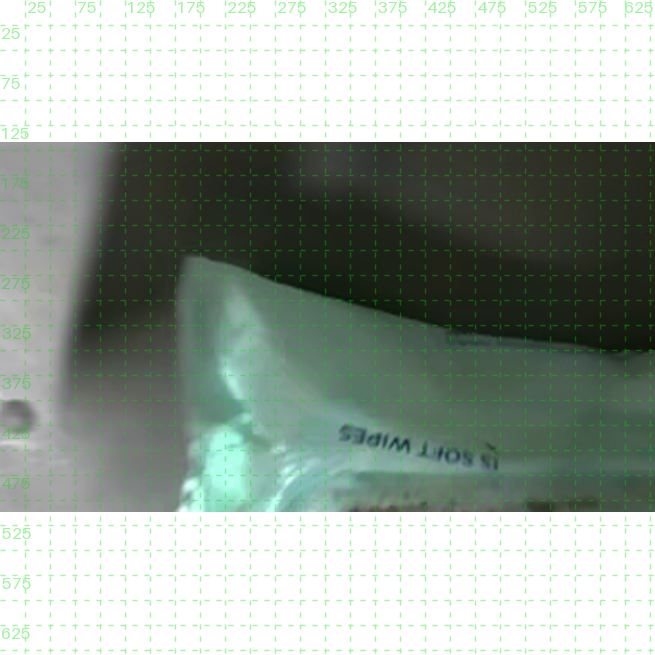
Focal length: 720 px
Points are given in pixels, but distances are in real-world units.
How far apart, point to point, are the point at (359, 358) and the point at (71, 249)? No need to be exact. 52 millimeters
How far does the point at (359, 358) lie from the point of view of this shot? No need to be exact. 108 millimeters
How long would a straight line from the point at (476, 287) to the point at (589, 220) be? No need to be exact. 20 millimeters
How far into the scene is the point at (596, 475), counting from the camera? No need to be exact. 108 millimeters
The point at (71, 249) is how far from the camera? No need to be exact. 117 millimeters
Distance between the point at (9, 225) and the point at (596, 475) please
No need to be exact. 99 millimeters
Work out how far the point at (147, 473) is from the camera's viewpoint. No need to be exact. 129 millimeters
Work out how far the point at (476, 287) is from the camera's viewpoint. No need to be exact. 126 millimeters
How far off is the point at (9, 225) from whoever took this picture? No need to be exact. 115 millimeters
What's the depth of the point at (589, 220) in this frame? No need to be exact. 125 millimeters
